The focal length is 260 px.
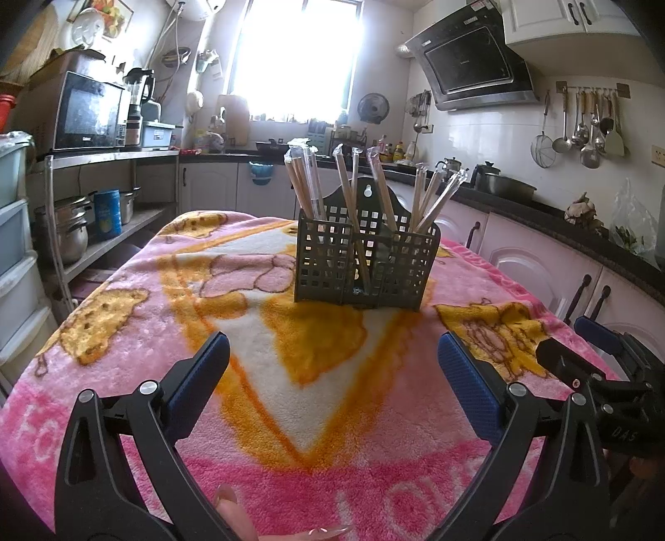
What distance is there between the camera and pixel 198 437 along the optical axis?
0.13m

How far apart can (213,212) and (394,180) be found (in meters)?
0.91

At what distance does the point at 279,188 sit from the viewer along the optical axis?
1.63 m

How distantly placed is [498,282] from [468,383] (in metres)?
0.50

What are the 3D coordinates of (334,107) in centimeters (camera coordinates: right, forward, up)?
(2.6, 202.9, 143.6)

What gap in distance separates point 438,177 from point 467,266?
29.1cm

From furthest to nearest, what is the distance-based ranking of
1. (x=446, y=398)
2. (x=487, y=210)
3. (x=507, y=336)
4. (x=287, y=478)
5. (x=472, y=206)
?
(x=472, y=206), (x=487, y=210), (x=507, y=336), (x=446, y=398), (x=287, y=478)

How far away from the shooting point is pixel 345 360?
0.772ft

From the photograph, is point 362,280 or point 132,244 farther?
point 132,244

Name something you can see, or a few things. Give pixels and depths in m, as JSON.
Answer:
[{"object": "pink cartoon blanket", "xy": [124, 325], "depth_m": 0.213}, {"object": "dark grid utensil caddy", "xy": [366, 266], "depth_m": 0.318}]

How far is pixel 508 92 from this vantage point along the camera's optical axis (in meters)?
0.85

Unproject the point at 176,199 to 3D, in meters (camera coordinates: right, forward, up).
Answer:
(-1.044, 1.454, 0.445)

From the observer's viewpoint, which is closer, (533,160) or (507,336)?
(507,336)

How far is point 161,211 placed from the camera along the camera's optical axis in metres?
1.21

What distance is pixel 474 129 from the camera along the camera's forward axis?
125.5cm

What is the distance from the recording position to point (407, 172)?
1257mm

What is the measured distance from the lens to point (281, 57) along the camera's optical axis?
5.741ft

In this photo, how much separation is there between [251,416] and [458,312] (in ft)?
0.98
